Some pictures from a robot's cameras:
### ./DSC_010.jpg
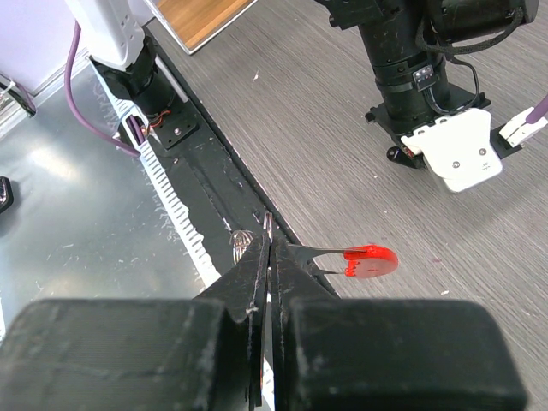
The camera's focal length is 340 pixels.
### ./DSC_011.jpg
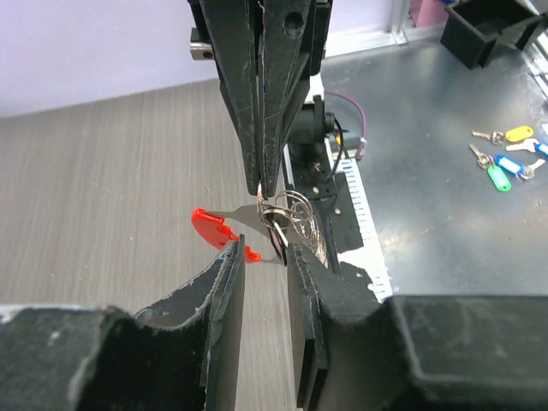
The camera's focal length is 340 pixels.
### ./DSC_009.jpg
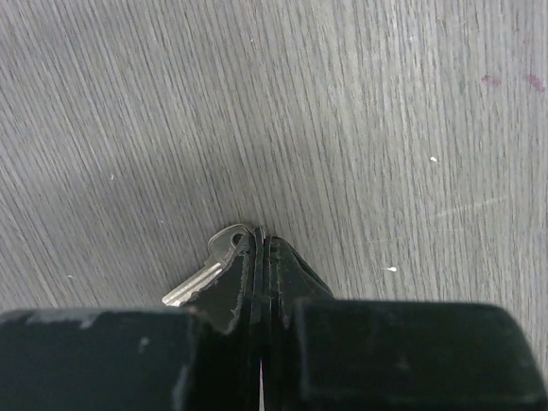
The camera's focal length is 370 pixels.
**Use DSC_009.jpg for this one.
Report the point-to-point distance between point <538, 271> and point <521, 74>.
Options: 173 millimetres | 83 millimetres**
83 millimetres

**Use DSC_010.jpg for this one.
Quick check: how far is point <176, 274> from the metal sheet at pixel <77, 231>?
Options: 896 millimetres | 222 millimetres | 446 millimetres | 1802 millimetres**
222 millimetres

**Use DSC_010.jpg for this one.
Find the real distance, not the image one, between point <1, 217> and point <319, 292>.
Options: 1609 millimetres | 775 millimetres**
775 millimetres

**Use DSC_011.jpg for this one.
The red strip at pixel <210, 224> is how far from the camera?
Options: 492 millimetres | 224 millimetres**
224 millimetres

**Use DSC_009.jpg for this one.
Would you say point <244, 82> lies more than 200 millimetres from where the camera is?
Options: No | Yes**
No

